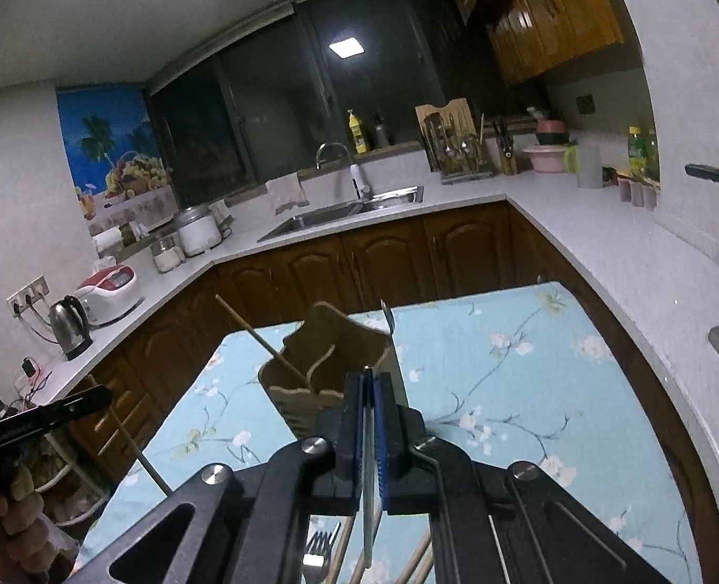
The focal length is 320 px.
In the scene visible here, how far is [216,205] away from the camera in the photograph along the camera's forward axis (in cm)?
195.9

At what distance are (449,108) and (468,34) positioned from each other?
2.064 ft

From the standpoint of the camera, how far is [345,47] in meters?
1.564

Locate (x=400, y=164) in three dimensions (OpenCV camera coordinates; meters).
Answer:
(0.223, -0.702, 1.673)

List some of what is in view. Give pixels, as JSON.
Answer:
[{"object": "metal spoon handle", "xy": [369, 484]}]

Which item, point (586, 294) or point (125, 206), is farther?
point (125, 206)

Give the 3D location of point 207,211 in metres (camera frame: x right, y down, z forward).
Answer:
(-0.946, -0.508, 1.820)

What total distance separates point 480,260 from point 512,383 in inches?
38.41

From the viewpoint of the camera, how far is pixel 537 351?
42.8 centimetres

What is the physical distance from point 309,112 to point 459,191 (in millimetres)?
1110

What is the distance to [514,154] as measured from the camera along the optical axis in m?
1.445

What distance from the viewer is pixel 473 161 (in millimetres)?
1436

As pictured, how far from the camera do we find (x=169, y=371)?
1.184 m

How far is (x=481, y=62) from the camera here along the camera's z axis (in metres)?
1.421

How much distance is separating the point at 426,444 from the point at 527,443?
31.6cm

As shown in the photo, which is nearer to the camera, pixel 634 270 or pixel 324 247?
pixel 634 270

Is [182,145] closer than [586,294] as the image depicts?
No

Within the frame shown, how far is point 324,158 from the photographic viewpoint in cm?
175.4
